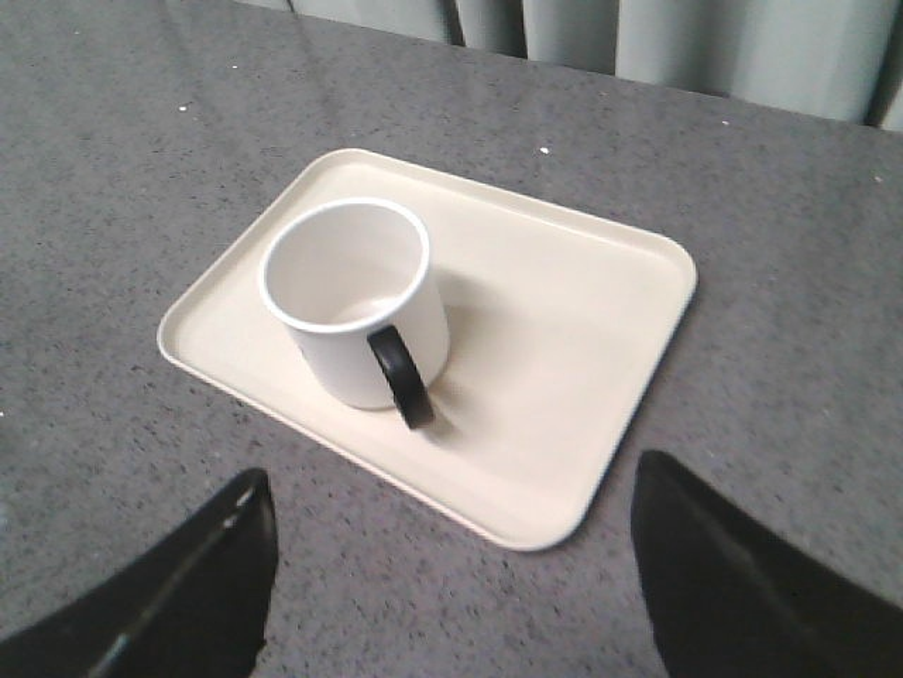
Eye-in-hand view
**Question:** Suppose someone nudged the white mug closer to the gripper. In the camera's view, would it shift left or right?
**Answer:** Right.

**Question:** In the camera's view, which way, right or left, should the white mug be pushed to move it away from the gripper?
**Answer:** Left.

